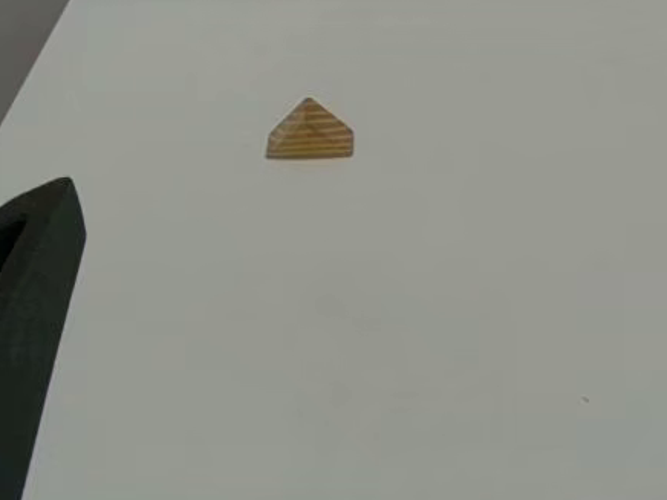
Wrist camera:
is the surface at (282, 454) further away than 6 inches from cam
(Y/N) Y
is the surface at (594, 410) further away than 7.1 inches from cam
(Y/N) Y
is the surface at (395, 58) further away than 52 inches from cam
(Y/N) N
